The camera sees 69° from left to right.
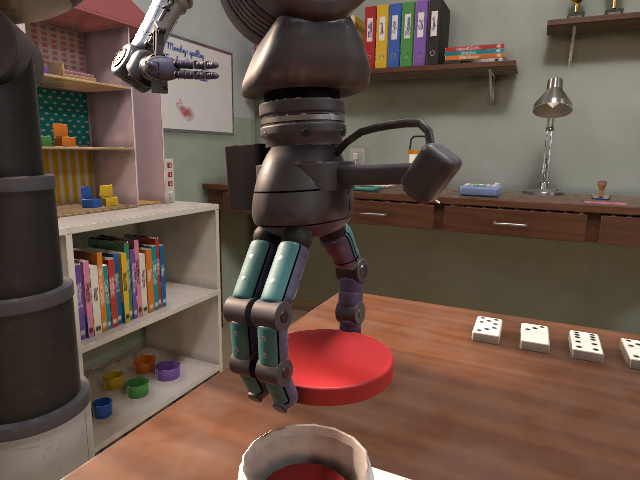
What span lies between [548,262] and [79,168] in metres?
2.003

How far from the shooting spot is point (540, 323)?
20.76 inches

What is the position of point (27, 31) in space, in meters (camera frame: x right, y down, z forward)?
(-0.910, -0.648, 1.450)

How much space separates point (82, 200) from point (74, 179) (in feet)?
0.495

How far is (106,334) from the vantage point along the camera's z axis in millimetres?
1390

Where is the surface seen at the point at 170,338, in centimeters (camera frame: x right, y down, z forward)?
(-64.1, 42.2, 200.0)

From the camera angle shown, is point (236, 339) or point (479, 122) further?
point (479, 122)

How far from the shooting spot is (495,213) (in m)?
1.748

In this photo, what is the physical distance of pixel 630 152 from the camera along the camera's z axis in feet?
6.390

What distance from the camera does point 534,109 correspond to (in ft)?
5.882

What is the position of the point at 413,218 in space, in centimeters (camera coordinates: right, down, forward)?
(37.8, -8.7, 188.4)

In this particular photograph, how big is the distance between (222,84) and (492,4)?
132.5cm

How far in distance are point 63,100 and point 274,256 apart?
1.694 m

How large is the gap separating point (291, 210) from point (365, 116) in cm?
232.2

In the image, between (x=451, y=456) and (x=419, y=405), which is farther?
(x=419, y=405)

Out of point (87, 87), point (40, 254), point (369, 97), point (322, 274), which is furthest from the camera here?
point (322, 274)

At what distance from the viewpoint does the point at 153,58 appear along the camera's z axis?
0.715 m

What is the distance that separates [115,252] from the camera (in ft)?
4.719

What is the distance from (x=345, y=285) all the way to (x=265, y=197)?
0.259 ft

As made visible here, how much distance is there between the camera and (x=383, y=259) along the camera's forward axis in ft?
8.179

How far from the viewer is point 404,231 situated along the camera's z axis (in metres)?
2.418

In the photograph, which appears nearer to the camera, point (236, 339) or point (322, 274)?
point (236, 339)

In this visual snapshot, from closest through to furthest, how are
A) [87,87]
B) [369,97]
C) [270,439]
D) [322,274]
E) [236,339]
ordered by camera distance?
[236,339] → [270,439] → [87,87] → [369,97] → [322,274]
